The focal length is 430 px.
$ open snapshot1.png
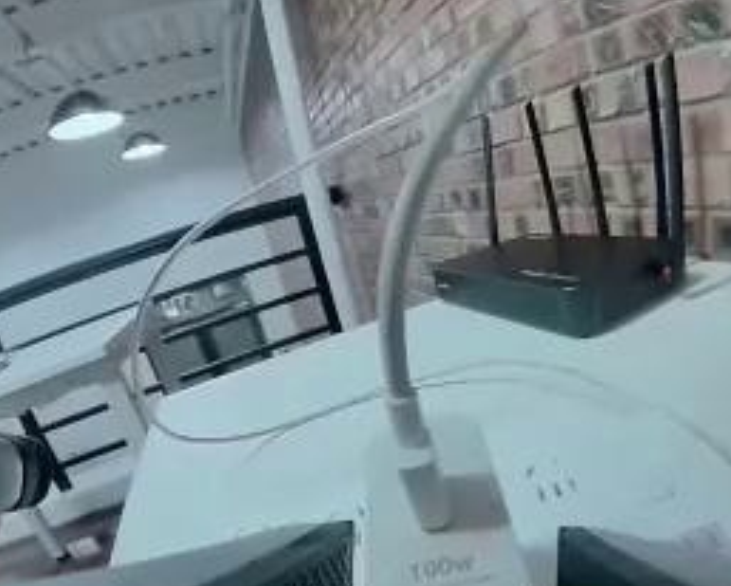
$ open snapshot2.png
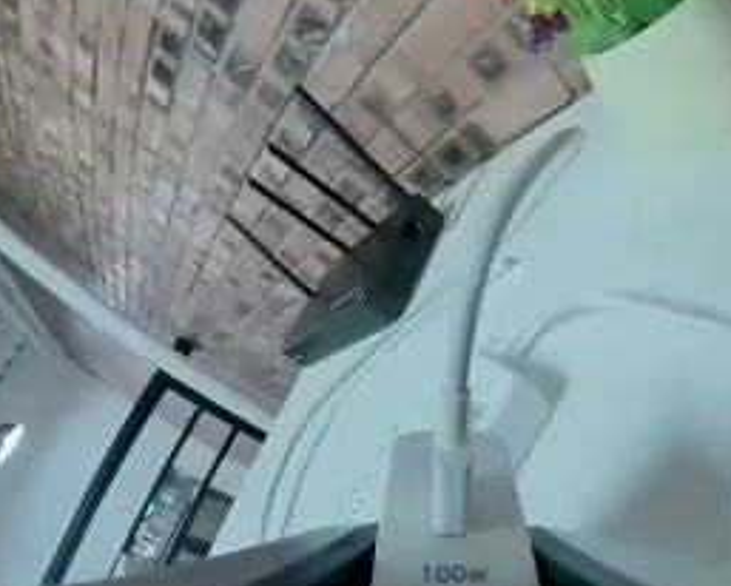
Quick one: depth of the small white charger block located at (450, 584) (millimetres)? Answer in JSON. {"answer_mm": 67}
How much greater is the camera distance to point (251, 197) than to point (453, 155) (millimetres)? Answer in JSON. {"answer_mm": 274}
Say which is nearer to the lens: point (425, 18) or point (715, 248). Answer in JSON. {"answer": "point (715, 248)"}
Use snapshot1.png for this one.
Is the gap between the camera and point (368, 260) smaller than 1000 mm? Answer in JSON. {"answer": false}
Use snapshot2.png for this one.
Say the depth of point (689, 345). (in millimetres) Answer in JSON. {"answer_mm": 134}
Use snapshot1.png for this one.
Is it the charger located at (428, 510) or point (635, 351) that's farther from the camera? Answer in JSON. {"answer": "point (635, 351)"}
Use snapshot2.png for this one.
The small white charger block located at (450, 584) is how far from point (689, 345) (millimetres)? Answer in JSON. {"answer_mm": 133}
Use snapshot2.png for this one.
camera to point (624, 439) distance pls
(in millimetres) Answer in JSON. {"answer_mm": 135}
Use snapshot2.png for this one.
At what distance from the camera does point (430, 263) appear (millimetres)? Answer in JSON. {"answer_mm": 440}
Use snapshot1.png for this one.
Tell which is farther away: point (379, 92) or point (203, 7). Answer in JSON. {"answer": "point (203, 7)"}
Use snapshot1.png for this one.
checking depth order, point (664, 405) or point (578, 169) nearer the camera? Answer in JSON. {"answer": "point (664, 405)"}
